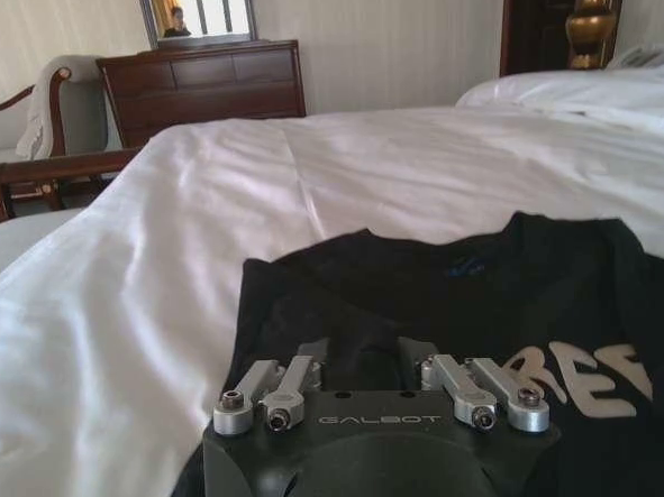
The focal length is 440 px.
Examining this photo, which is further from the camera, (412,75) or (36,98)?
(412,75)

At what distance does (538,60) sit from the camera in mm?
3216

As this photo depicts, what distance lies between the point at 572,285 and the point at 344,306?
188mm

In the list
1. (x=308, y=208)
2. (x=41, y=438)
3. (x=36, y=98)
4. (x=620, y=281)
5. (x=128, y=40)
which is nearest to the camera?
(x=41, y=438)

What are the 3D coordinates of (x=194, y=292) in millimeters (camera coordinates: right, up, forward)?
(-125, -40, 407)

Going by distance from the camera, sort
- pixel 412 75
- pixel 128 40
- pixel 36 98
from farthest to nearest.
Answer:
pixel 412 75 → pixel 128 40 → pixel 36 98

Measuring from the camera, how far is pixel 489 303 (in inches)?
13.96

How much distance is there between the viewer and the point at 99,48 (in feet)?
9.71

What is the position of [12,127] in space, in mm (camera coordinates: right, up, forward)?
(-2107, 802, 2960)

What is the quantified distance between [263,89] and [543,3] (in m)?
2.08

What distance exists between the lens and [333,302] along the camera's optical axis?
0.35 m

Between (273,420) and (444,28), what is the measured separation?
361.9cm

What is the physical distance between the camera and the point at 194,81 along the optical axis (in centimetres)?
269.0

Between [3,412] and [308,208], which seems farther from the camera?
[308,208]

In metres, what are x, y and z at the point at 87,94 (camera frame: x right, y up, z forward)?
(-1.426, 0.898, 2.604)

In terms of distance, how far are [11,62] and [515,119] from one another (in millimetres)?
3271

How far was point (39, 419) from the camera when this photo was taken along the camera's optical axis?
274 millimetres

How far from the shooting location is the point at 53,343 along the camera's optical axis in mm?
345

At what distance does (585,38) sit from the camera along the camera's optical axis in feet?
6.85

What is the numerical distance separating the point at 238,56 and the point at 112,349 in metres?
2.67

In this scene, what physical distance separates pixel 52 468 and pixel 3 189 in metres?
1.41

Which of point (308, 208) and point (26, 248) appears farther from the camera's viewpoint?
point (26, 248)

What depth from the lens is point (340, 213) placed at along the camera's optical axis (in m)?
0.55
